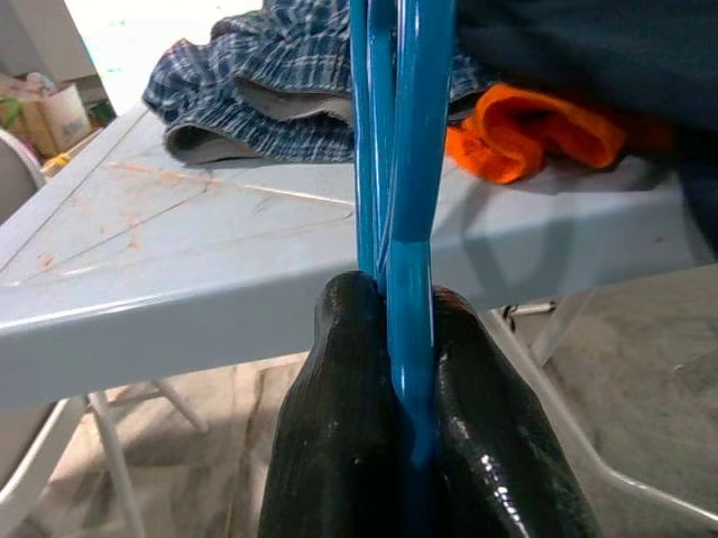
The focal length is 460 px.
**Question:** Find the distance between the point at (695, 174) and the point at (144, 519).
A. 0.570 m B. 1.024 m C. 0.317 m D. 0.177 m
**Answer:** B.

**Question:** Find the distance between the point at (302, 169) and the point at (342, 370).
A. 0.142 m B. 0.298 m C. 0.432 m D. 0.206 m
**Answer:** D.

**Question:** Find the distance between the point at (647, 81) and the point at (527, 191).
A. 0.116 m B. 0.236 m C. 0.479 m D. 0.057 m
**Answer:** D.

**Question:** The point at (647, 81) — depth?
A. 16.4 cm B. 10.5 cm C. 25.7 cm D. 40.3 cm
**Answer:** A.

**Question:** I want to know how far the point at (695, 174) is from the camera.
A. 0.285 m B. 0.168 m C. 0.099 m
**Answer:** B.

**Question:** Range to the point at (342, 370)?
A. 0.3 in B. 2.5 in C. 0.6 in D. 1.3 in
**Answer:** B.

